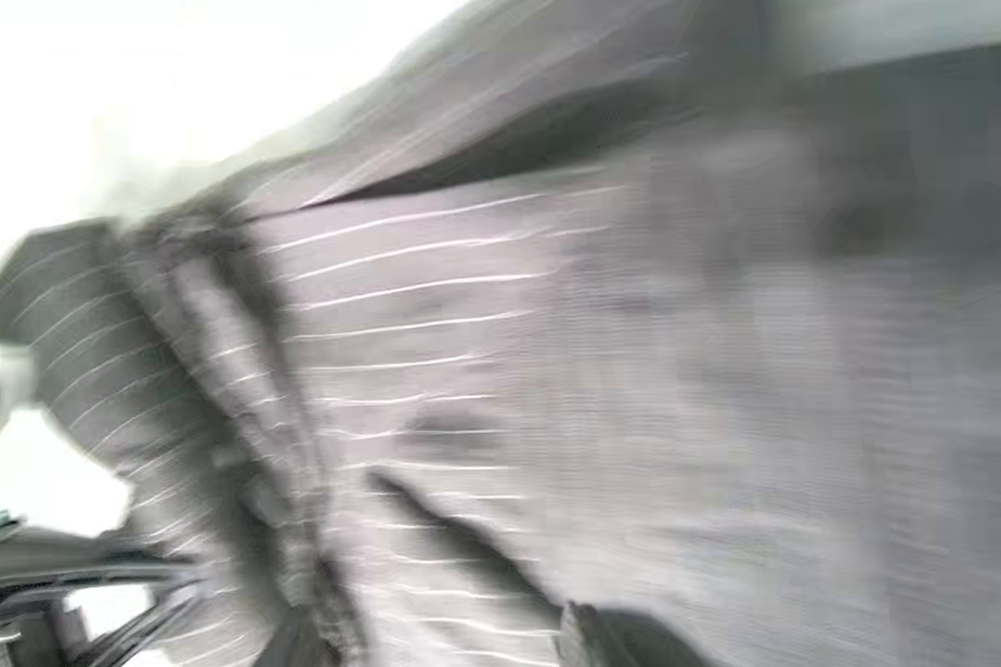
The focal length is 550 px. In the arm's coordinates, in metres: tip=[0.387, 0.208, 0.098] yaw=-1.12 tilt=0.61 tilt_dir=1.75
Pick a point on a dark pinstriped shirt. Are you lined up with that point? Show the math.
Dark pinstriped shirt: pixel (565, 349)
Spot straight below the gripper: (590, 422)
Error right in the image: about -0.009 m
Error up in the image: about 0.021 m
Image right, in the arm's axes = (cos(yaw), sin(yaw)) = (cos(-1.12), sin(-1.12)) = (0.436, -0.900)
Image up, in the arm's axes = (-sin(yaw), cos(yaw)) = (0.900, 0.436)
Move = error right * image right + error up * image up = -0.009 * (0.436, -0.900) + 0.021 * (0.900, 0.436) = (0.015, 0.017) m
Target = tip + move = (0.387, 0.208) + (0.015, 0.017) = (0.402, 0.225) m
Length of the move = sqrt(0.015^2 + 0.017^2) = 0.023 m
Lined up (within 0.02 m)? 0.023 >= 0.02, so no
